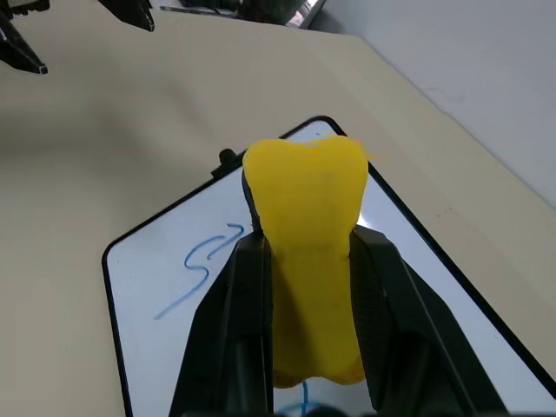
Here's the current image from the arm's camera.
How far off is the eraser near (307, 234) from whoever took this picture?
Answer:
94 millimeters
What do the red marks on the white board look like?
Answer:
The marks are blue, not red.
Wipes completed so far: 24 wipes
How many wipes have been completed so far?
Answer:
So far, 24 wipes have been completed.
Would you say the spot at (161, 87) or the spot at (107, 347) is farther from the camera?
Answer:
the spot at (161, 87)
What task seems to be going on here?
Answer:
Probably wiping marks off a whiteboard.
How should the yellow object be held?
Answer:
Firmly, but without crushing it.
